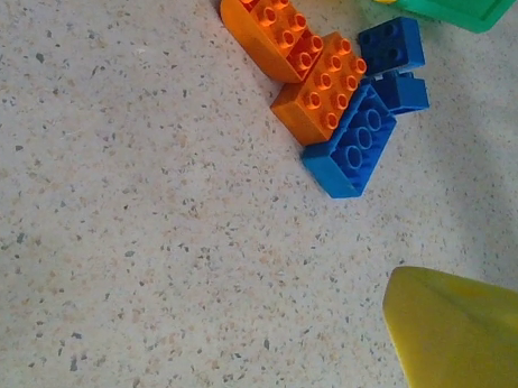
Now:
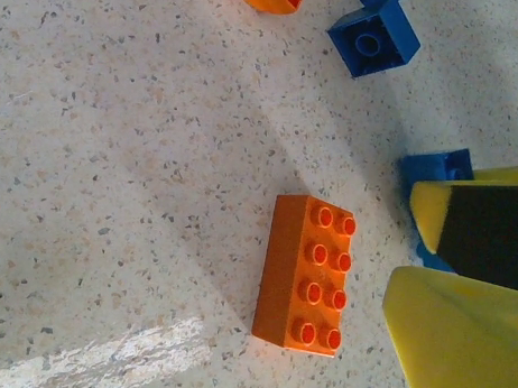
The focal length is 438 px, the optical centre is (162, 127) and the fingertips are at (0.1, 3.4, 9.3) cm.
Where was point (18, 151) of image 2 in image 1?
[66, 179]
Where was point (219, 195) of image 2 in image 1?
[228, 232]
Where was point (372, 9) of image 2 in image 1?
[370, 81]
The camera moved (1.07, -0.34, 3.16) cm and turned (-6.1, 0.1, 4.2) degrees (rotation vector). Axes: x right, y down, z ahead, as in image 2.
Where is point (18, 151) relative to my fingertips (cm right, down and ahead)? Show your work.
In image 1: (66, 179)
Lens distortion: small
With the camera's turn undone = (66, 179) rotated by (6.1, -0.1, -4.2) degrees = (68, 139)
Disparity in x = 68 - 18 = 50 px
Pixels from centre = 68 - 162 = -94 px
Depth = (focal length × move right - pixels from centre × move ahead) / disparity = (438 × 1.07 - (-94) × 3.16) / 50 = (468.66 - (-297.04)) / 50 = 765.7 / 50 = 15.3 cm
Right of the camera = (x - centre x) × depth / focal length = (18 - 162) × 15.3 / 438 = -5.0 cm
Down from the camera = (y - centre y) × depth / focal length = (151 - 127) × 15.3 / 438 = 0.8 cm
From the fingertips = (right, down, depth) - fingertips = (-5.0, 0.8, 15.3) - (0.1, 3.4, 9.3) = (-5.1, -2.6, 6.0) cm
Between the fingers? no
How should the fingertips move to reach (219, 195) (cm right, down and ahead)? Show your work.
In image 1: (228, 232)
Lens distortion: small
With the camera's turn undone = (228, 232) rotated by (6.1, -0.1, -4.2) degrees = (232, 179)
Disparity in y = 179 - 195 = -16 px
Pixels from centre = 179 - 127 = 52 px
Depth = (focal length × move down - pixels from centre × move ahead) / disparity = (438 × (-0.34) - 52 × 3.16) / (-16) = (-148.92 - 164.32) / (-16) = -313.24 / (-16) = 19.6 cm
Right of the camera = (x - centre x) × depth / focal length = (219 - 162) × 19.6 / 438 = 2.6 cm
Down from the camera = (y - centre y) × depth / focal length = (195 - 127) × 19.6 / 438 = 3.0 cm
From the fingertips = (right, down, depth) - fingertips = (2.6, 3.0, 19.6) - (0.1, 3.4, 9.3) = (2.5, -0.4, 10.3) cm
Between the fingers? no
